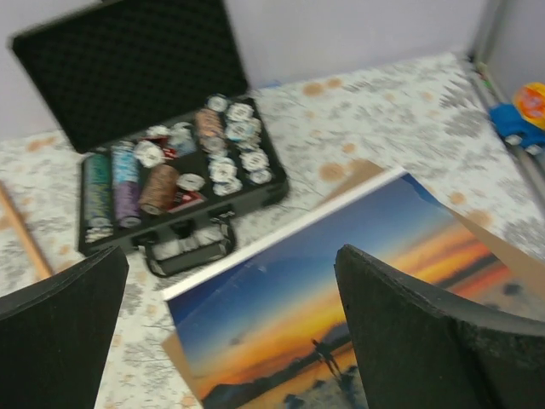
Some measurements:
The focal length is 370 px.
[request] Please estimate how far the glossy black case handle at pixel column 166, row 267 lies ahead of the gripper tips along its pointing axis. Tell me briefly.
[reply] Approximately 193 millimeters.
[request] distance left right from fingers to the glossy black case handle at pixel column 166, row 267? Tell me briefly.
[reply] From here, 93 millimeters left.
